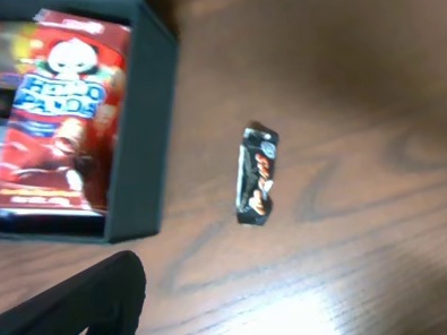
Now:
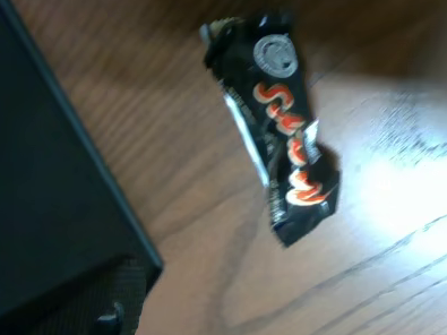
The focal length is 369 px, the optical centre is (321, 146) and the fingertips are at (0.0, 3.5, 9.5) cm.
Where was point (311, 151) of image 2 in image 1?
[264, 194]
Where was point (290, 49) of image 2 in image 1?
[274, 149]
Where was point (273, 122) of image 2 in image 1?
[257, 169]
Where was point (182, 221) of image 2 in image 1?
[184, 211]
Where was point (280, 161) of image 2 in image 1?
[253, 185]
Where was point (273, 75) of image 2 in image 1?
[265, 154]
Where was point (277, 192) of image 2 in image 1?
[245, 199]
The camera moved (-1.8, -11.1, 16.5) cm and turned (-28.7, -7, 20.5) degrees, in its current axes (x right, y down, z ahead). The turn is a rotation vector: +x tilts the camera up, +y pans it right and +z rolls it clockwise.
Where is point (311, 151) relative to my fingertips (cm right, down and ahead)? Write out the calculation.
Match in image 1: (264, 194)
Lens distortion: small
With the camera's turn undone = (264, 194) rotated by (28.7, 7, -20.5) degrees = (295, 17)
Shift in y = 17 - 151 = -134 px
Pixels from centre = 17 - 146 = -129 px
Depth = (focal length * move down - pixels from centre * move ahead) / shift = (369 * (-11.1) - (-129) * 16.5) / (-134) = (-4095.9 - (-2128.5)) / (-134) = -1967.4 / (-134) = 14.7 cm
Right of the camera = (x - centre x) * depth / focal length = (311 - 321) * 14.7 / 369 = -0.4 cm
Down from the camera = (y - centre y) * depth / focal length = (151 - 146) * 14.7 / 369 = 0.2 cm
Offset = (right, down, depth) - fingertips = (-0.4, 0.2, 14.7) - (0.0, 3.5, 9.5) = (-0.4, -3.3, 5.2) cm
Between the fingers? no
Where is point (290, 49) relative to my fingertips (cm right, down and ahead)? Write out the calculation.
Match in image 1: (274, 149)
Lens distortion: small
With the camera's turn undone = (274, 149) rotated by (28.7, 7, -20.5) degrees = (285, -36)
Shift in y = -36 - 49 = -85 px
Pixels from centre = -36 - 146 = -182 px
Depth = (focal length * move down - pixels from centre * move ahead) / shift = (369 * (-11.1) - (-182) * 16.5) / (-85) = (-4095.9 - (-3003)) / (-85) = -1092.9 / (-85) = 12.9 cm
Right of the camera = (x - centre x) * depth / focal length = (290 - 321) * 12.9 / 369 = -1.1 cm
Down from the camera = (y - centre y) * depth / focal length = (49 - 146) * 12.9 / 369 = -3.4 cm
Offset = (right, down, depth) - fingertips = (-1.1, -3.4, 12.9) - (0.0, 3.5, 9.5) = (-1.1, -6.9, 3.4) cm
Between the fingers? no
